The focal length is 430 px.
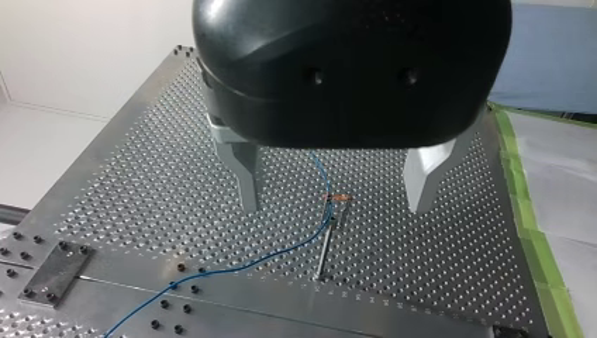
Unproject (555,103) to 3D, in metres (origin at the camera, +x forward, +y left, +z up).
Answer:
(1.098, -0.644, 0.202)

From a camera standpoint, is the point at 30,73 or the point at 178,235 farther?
the point at 30,73

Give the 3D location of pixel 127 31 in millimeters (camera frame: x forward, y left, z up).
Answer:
(1601, 656, 562)

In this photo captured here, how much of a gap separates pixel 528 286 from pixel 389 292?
0.739 ft

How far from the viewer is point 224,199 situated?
0.73m

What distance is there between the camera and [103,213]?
0.67 meters

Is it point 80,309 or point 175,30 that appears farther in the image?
point 175,30

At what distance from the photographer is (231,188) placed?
2.454 ft

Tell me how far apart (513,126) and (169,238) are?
82.6 centimetres

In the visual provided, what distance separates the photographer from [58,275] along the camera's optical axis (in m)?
0.58

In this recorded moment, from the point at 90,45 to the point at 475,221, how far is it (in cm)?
157.8

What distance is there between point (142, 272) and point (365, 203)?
0.38m

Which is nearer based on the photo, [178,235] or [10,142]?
[178,235]

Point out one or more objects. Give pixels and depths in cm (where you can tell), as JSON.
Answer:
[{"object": "post", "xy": [324, 244], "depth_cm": 60.8}, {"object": "blue cable", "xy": [268, 257]}]

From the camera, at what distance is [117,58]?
1.69 meters

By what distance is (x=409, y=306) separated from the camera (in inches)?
24.09

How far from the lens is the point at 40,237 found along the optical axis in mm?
623

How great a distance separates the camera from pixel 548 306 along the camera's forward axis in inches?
25.20
